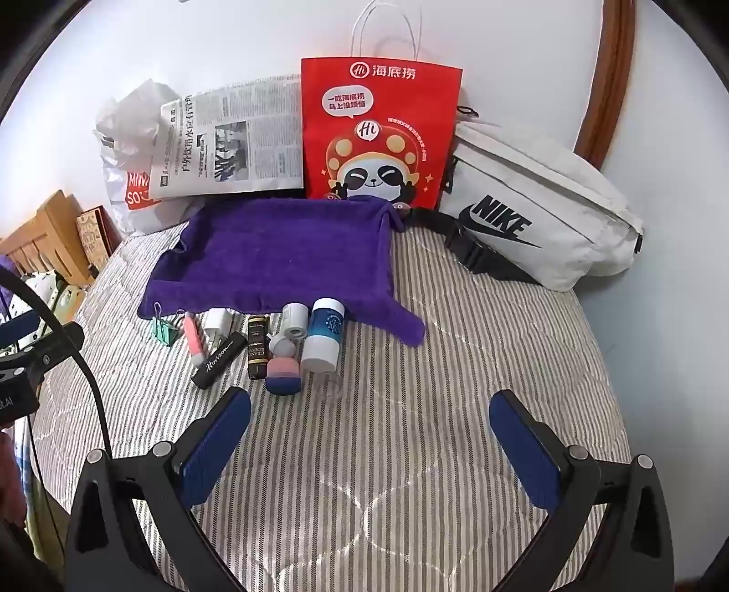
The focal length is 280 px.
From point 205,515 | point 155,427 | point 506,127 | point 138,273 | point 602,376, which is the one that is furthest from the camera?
point 138,273

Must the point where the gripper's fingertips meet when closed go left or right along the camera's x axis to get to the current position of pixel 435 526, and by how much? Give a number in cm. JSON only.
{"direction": "right", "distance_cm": 5.7}

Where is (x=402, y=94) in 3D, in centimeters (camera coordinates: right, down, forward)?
(4.5, -30.8, 31.2)

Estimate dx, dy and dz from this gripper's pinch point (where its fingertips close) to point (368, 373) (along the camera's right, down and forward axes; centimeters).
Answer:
(-0.3, 3.0, 15.9)

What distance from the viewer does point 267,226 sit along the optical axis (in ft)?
1.421

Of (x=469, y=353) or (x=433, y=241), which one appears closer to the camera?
(x=469, y=353)

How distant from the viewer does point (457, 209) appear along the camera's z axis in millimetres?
427

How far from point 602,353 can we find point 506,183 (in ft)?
1.263

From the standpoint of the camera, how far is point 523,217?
0.345 m

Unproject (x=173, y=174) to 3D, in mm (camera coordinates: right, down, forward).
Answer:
(-318, -218, 331)

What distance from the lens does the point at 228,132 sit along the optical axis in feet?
1.138

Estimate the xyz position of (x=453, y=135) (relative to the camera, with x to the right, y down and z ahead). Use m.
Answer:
(0.127, -0.268, 0.358)

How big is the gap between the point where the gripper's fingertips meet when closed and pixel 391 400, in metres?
0.152

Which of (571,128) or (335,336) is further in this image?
(571,128)

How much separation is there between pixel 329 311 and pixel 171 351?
21.4 centimetres

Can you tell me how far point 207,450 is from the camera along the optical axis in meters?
0.067

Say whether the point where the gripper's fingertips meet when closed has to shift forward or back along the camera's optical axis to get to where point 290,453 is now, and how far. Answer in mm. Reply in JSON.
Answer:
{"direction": "forward", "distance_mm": 100}

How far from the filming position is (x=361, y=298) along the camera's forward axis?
306 millimetres

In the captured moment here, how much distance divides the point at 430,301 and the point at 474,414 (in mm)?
154

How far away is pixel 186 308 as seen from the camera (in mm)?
319

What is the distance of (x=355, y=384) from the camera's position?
28.1 cm

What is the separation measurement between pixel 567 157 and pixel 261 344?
18.36 inches

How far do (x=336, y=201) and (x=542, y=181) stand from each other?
320mm

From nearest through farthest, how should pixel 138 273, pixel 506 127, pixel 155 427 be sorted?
pixel 155 427
pixel 506 127
pixel 138 273

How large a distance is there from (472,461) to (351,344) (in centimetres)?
17.9

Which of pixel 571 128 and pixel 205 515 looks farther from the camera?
pixel 571 128

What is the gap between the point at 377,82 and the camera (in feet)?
0.984
